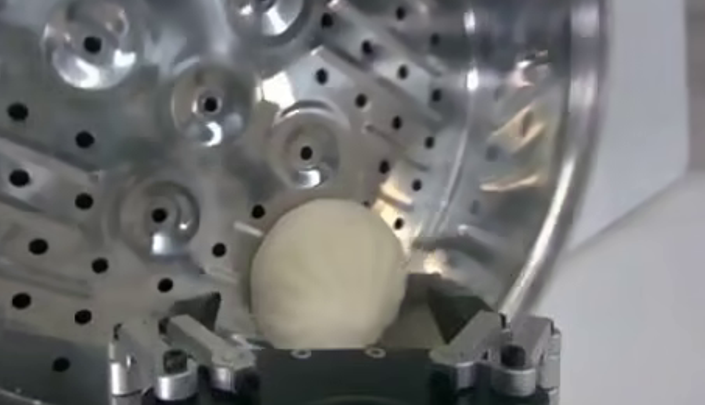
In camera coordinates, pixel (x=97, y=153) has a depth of 191 mm.
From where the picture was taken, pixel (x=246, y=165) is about 223 mm away.
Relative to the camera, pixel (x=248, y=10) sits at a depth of 207 mm.
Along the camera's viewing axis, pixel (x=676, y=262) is 554 mm out.
